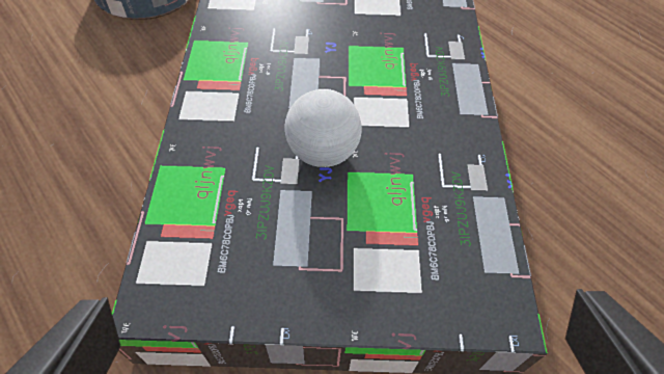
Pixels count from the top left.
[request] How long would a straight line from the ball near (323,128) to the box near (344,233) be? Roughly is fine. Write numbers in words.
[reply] Five centimetres
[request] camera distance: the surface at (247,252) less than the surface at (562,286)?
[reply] Yes
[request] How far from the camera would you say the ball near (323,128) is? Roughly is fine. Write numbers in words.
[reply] Twenty-four centimetres
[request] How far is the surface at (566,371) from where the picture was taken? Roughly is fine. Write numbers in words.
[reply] Twenty-five centimetres
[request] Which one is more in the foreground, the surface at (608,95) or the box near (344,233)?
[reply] The box near (344,233)
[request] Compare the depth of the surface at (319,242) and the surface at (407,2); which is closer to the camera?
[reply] The surface at (319,242)
